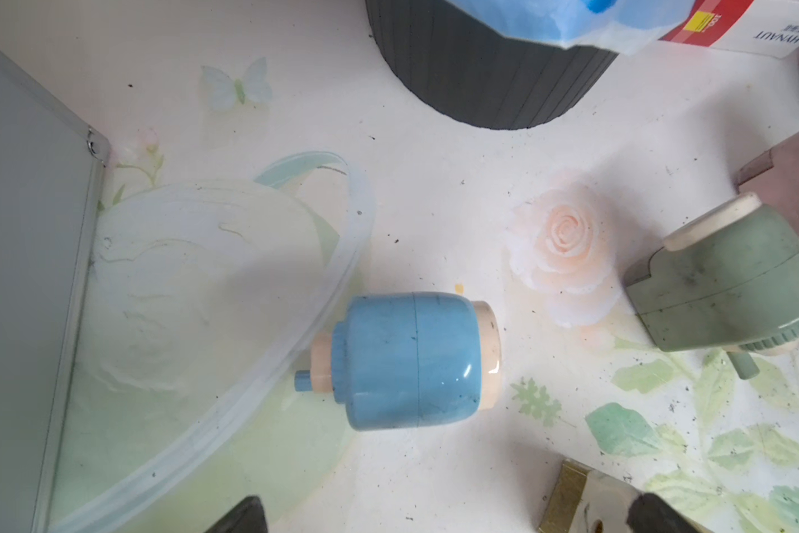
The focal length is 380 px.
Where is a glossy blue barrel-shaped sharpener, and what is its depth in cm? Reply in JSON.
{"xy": [405, 362], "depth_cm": 15.0}
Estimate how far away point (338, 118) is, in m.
0.254
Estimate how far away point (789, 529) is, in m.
0.254
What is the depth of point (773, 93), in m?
0.319
